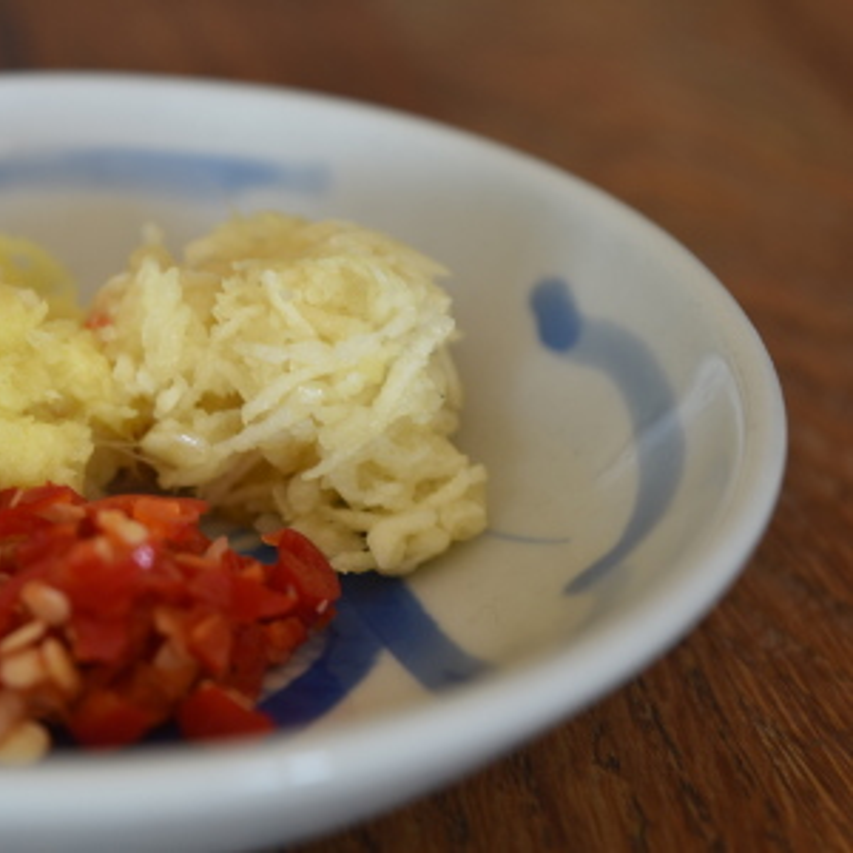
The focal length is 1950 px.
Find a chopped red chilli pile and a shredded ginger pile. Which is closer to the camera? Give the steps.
Chopped red chilli pile: pixel (66, 629), depth ≈ 16.1 cm
Shredded ginger pile: pixel (299, 385), depth ≈ 18.9 cm
Comparison: 16.1 < 18.9
Answer: chopped red chilli pile
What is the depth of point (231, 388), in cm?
19.4
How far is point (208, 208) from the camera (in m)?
0.234
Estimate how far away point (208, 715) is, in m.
0.161
